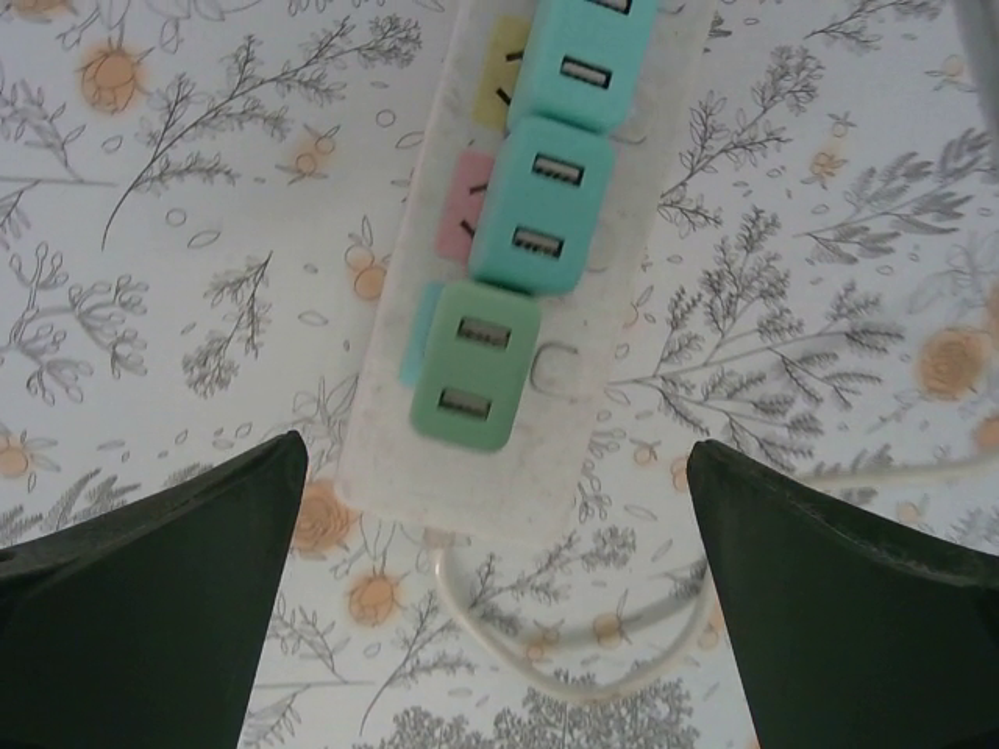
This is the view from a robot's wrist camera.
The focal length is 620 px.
<question>left or right for the white strip at pixel (578, 429)</question>
<answer>My answer: right.</answer>
<question>What lateral offset do the fingertips have to make up to be aligned with the green plug at pixel (476, 372)?</question>
<answer>From here, 5 mm to the left.</answer>
<question>What's the approach-axis offset to the white strip at pixel (578, 429) from the fingertips?</question>
<answer>Approximately 35 mm.</answer>
<question>After going 30 mm forward, am I still short of the green plug at pixel (476, 372)?</question>
<answer>Nope.</answer>
